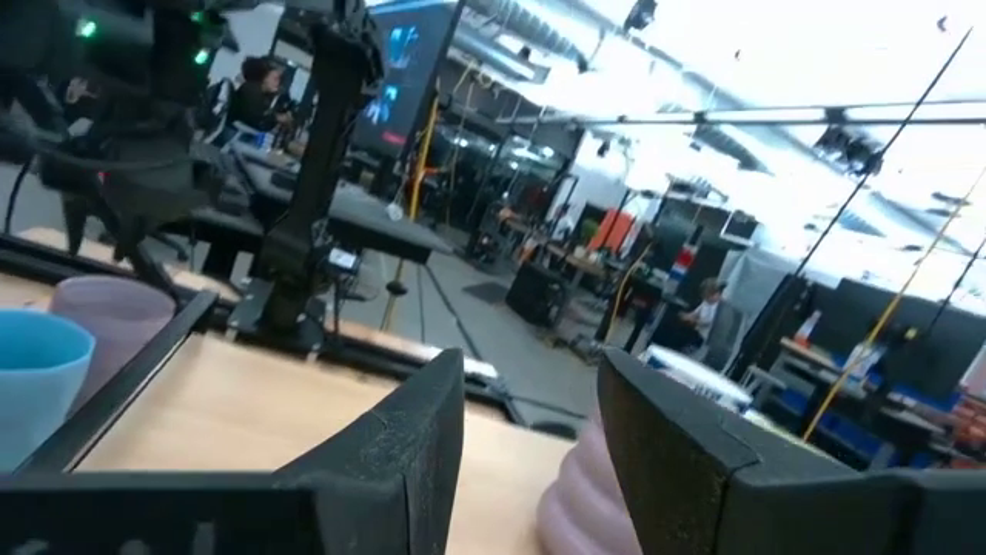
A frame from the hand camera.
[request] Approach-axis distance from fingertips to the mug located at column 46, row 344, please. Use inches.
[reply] 9.1 inches.
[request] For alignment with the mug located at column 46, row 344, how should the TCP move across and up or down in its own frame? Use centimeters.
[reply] Left 33.9 centimeters, then down 11.9 centimeters.
